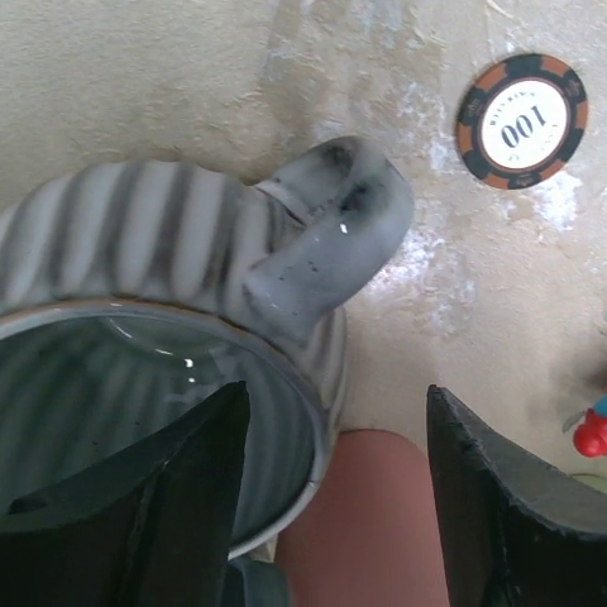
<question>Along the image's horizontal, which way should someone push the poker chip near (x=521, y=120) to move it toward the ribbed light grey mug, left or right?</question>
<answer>left</answer>
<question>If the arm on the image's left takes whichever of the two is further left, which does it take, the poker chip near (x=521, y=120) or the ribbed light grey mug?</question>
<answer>the ribbed light grey mug</answer>
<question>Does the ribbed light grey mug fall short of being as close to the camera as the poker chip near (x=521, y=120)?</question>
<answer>no</answer>
